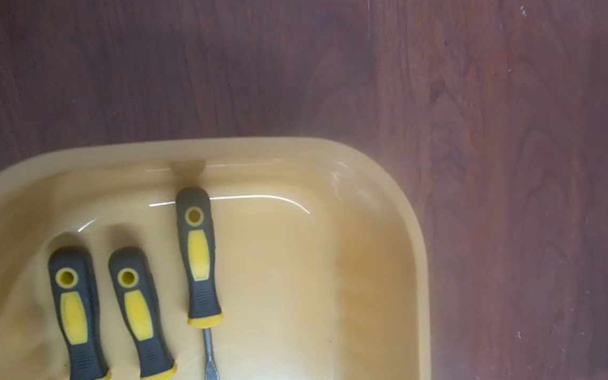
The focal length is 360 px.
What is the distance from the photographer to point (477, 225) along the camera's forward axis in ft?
0.764

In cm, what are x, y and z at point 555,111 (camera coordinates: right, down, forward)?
(16.5, -4.6, 25.2)

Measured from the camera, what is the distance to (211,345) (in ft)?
0.572

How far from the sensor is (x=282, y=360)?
18.8cm

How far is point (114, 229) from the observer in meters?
0.164

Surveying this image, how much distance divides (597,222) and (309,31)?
240 mm

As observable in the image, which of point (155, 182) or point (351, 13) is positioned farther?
point (351, 13)

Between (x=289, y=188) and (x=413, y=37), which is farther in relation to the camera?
(x=413, y=37)

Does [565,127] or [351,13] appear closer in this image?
[351,13]

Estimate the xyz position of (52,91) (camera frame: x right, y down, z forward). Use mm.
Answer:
(-111, -39, 161)

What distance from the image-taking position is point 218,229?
0.587ft

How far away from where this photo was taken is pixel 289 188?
0.613ft

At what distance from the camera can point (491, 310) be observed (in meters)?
0.237

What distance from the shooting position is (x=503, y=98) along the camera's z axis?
9.39 inches

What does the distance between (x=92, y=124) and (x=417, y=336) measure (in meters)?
0.167

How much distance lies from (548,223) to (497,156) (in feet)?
0.205

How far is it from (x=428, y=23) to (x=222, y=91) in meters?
0.124

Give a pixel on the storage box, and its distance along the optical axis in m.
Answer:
(419, 302), 0.139 m
